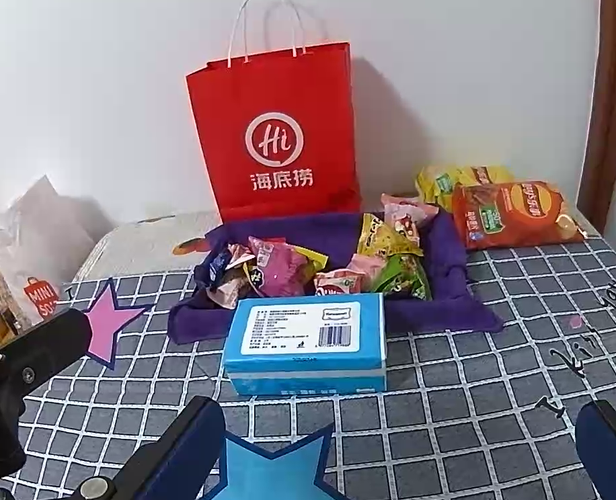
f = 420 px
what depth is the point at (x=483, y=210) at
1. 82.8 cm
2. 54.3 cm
2. 54.3 cm

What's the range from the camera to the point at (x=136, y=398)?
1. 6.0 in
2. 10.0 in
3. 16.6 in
3. 16.6 in

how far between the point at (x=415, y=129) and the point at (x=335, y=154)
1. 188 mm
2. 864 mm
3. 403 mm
1. 188 mm

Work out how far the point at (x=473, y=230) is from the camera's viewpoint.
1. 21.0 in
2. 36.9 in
1. 21.0 in

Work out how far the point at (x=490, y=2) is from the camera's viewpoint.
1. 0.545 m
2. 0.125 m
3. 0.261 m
1. 0.545 m

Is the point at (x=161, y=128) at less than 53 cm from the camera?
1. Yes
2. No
2. No

